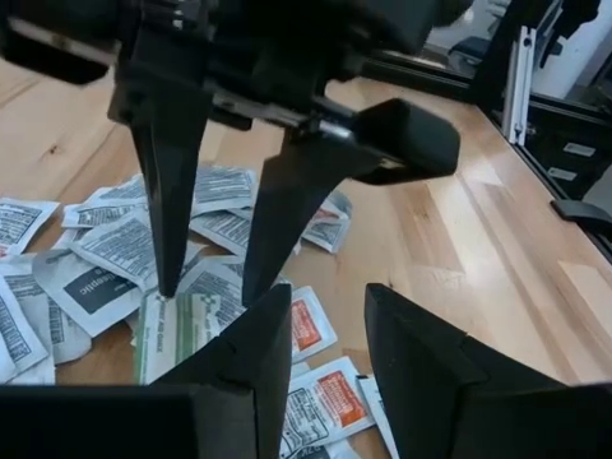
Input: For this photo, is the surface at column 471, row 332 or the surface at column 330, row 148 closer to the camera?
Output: Comparing the surface at column 471, row 332 and the surface at column 330, row 148, the smaller distance from the camera belongs to the surface at column 330, row 148.
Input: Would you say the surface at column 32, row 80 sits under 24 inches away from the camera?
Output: Yes.
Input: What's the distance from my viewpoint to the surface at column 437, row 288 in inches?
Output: The photo places the surface at column 437, row 288 at a depth of 10.0 inches.
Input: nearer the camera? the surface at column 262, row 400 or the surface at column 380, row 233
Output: Measured from the camera, the closer of the surface at column 262, row 400 and the surface at column 380, row 233 is the surface at column 262, row 400.
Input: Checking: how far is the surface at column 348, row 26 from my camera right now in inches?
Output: The distance from the camera to the surface at column 348, row 26 is 4.9 inches.
